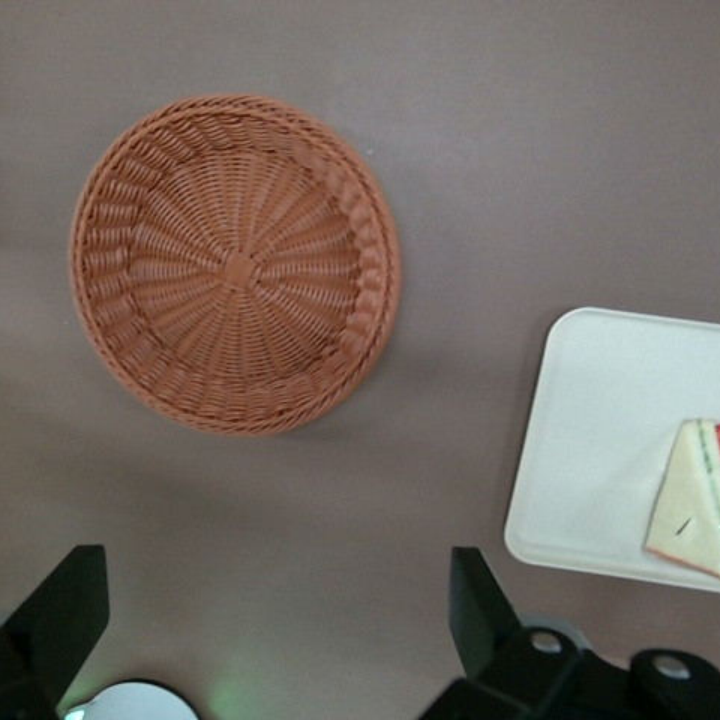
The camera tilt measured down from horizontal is 76°.
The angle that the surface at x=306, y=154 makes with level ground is 64°.
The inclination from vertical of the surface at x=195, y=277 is 86°.
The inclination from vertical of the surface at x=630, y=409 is 89°.
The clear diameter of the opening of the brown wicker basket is 27 cm.
